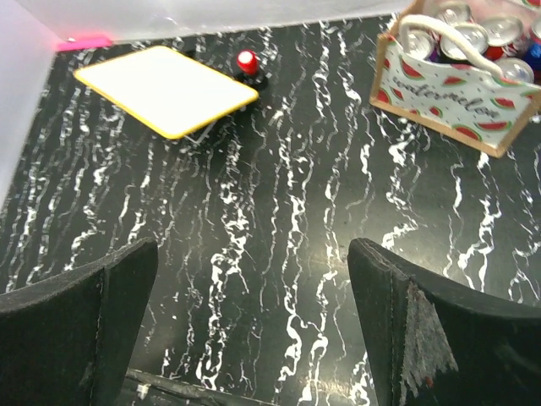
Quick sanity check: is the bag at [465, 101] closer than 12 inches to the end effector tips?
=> No
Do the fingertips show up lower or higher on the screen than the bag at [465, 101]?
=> Lower
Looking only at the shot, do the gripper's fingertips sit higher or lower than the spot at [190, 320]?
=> Higher
